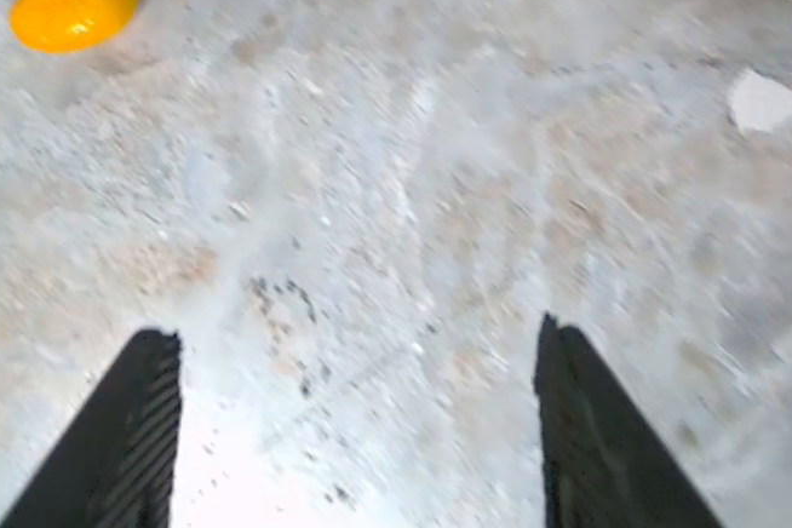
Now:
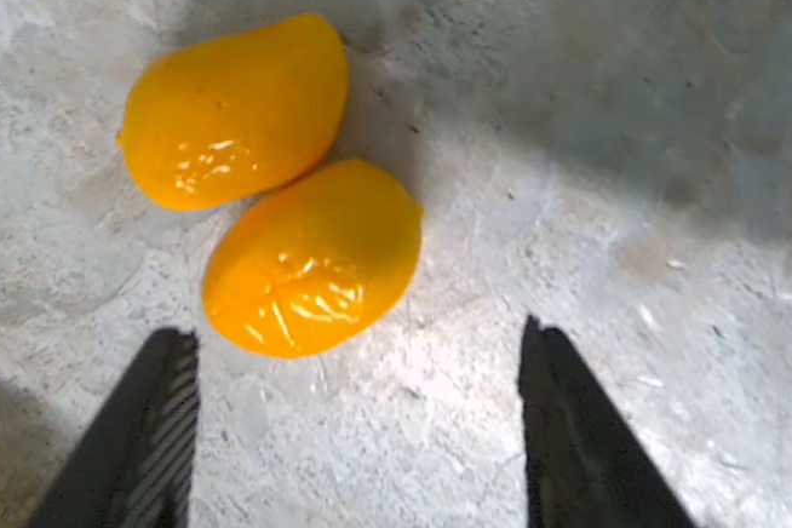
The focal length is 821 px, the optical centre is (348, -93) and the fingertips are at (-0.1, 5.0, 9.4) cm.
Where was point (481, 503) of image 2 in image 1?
[129, 177]
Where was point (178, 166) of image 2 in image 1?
out of view
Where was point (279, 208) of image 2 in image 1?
out of view
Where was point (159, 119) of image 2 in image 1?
out of view
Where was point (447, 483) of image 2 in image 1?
[113, 164]
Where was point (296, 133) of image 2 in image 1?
out of view
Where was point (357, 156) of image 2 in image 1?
out of view
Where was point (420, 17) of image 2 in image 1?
out of view
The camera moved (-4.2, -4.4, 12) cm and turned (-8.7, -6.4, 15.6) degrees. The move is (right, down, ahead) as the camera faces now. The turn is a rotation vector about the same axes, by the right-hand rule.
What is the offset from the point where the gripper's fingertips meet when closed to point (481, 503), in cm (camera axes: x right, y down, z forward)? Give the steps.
Match in image 1: (129, 177)
Lens distortion: small
Without the rotation = (129, 177) rotated by (8.7, 6.4, -15.6) degrees = (290, 76)
Parallax in y = 76 − 503 = -427 px
Pixels from centre = 76 − (-93) = 169 px
Depth = (focal length × move down − pixels from centre × move ahead) / parallax = (821 × (-4.4) − 169 × 12) / (-427) = (-3612.4 − 2028) / (-427) = -5640.4 / (-427) = 13.2 cm
Right of the camera ≈ 2.1 cm
Down from the camera ≈ 9.0 cm
From the fingertips = (right, down, depth) − fingertips = (2.1, 9.0, 13.2) − (-0.1, 5.0, 9.4) = (2.2, 4.0, 3.8) cm
Between the fingers? no
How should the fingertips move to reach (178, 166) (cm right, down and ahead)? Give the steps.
Match in image 1: out of view, so can't triangulate
Depth by eye ≈ 12.5 cm
Right of the camera ≈ -2.6 cm
Down from the camera ≈ 3.7 cm
From the fingertips = (right, down, depth) − fingertips = (-2.6, 3.7, 12.5) − (-0.1, 5.0, 9.4) = (-2.5, -1.3, 3.1) cm
Between the fingers? no
